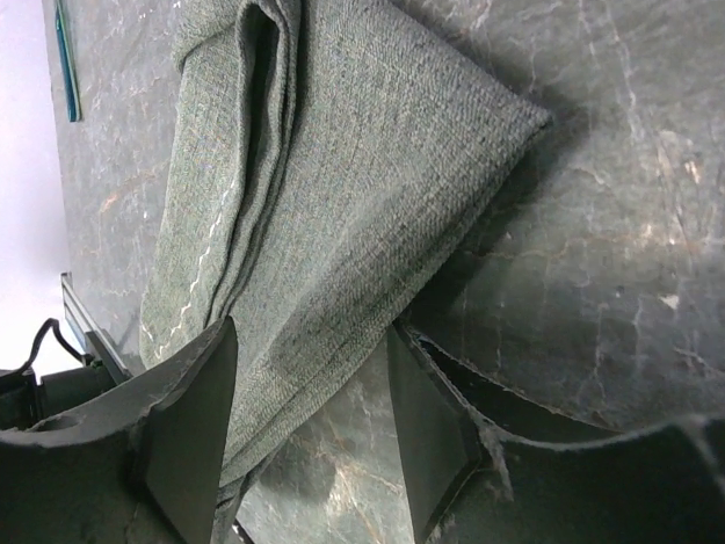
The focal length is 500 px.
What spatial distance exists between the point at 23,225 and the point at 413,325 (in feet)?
2.381

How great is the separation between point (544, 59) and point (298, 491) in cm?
19.5

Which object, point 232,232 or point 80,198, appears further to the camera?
point 80,198

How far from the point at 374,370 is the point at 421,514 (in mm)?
73

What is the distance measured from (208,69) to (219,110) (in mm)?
17

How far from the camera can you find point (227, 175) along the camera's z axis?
0.210m

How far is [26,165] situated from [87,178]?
0.818 feet

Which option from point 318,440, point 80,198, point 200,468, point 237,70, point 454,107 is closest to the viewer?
point 200,468

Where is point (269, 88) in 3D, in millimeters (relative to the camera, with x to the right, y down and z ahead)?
(-32, -64, 171)

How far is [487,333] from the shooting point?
0.133 metres

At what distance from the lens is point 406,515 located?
0.551ft

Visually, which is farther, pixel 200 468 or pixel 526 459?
pixel 200 468

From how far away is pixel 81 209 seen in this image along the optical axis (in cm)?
53.5

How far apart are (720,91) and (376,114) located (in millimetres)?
77

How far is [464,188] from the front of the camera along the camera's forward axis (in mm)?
115

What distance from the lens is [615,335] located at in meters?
0.109

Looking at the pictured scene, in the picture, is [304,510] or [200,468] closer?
[200,468]

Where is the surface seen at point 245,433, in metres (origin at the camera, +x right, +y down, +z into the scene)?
(-0.043, 0.058, 0.178)

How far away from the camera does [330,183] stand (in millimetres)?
164

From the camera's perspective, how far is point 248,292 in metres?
0.218

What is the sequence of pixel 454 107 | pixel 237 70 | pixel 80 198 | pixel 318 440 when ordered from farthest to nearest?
pixel 80 198 > pixel 318 440 > pixel 237 70 > pixel 454 107

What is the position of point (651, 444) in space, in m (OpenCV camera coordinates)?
(0.021, 0.013, 0.039)

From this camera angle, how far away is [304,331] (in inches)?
5.73
